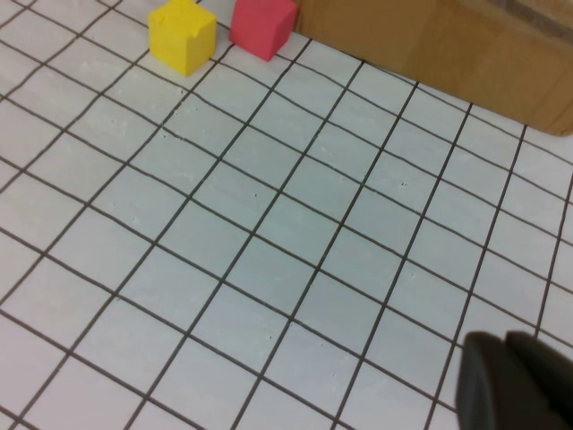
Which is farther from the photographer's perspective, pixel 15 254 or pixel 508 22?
pixel 508 22

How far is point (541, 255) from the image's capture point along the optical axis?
38.3 centimetres

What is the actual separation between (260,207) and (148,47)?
15.6 cm

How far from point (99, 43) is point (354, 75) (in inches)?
7.68

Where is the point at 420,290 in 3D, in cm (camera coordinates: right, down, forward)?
(8.7, 4.1, 35.0)

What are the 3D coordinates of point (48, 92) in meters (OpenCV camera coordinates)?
(-0.160, -0.091, 0.371)

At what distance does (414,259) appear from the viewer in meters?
0.36

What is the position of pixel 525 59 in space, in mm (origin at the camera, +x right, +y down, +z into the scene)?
(173, -121, 394)

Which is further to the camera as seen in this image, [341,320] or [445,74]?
[445,74]

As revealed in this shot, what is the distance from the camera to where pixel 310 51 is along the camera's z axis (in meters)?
0.44

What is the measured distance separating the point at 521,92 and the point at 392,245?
16.9cm

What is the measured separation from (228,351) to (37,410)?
0.328 ft

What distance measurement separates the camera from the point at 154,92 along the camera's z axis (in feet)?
1.27

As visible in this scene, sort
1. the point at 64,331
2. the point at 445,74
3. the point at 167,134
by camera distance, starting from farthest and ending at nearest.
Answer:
the point at 445,74
the point at 167,134
the point at 64,331

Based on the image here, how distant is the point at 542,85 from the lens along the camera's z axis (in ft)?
1.34

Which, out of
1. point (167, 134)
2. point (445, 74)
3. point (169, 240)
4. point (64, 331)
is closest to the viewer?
point (64, 331)

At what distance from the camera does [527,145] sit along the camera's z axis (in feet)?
1.43

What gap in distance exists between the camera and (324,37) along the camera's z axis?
44.0 cm

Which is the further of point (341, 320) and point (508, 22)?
point (508, 22)

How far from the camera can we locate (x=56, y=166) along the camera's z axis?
13.56 inches

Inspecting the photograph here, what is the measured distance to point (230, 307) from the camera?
1.046 feet

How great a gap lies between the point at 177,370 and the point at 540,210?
28.3 cm

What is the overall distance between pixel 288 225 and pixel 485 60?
0.649 ft
